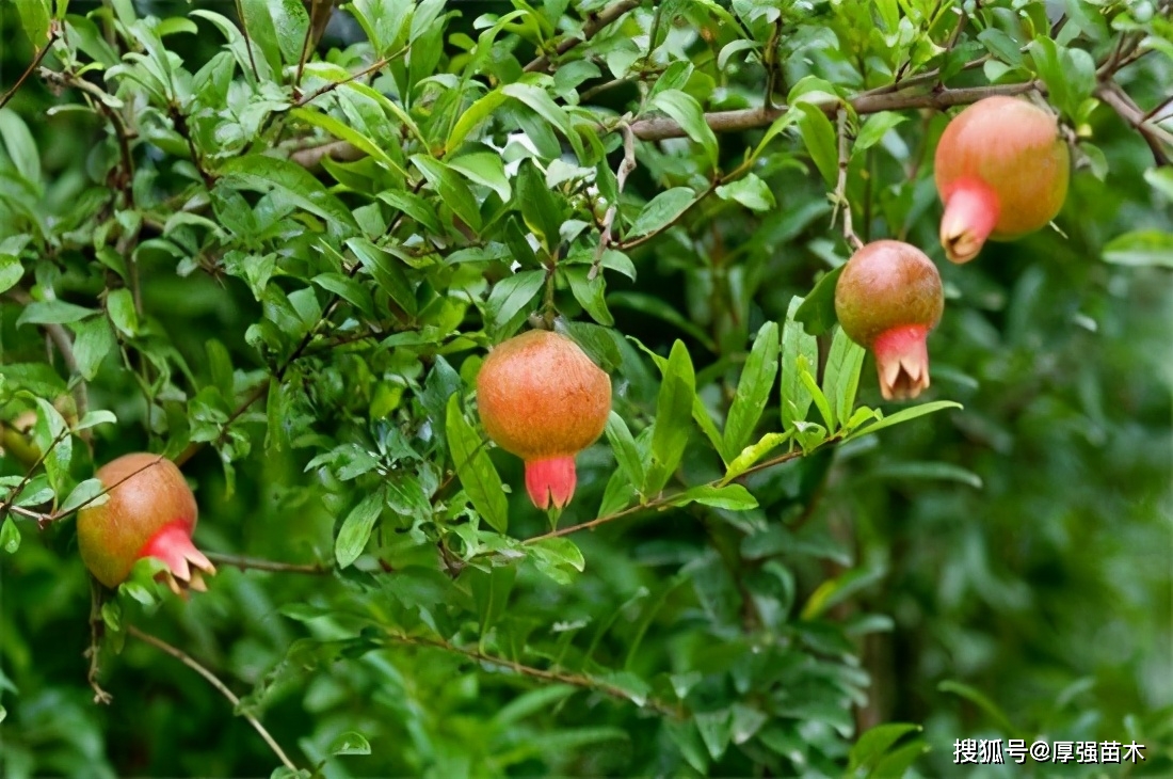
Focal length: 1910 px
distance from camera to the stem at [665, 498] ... 777 millimeters
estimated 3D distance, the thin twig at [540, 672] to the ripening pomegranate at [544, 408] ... 202 millimeters
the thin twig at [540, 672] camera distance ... 876 millimeters
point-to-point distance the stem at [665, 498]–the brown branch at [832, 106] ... 175 millimeters
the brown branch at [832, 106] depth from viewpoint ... 783 millimeters
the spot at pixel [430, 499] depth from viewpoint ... 775 millimeters
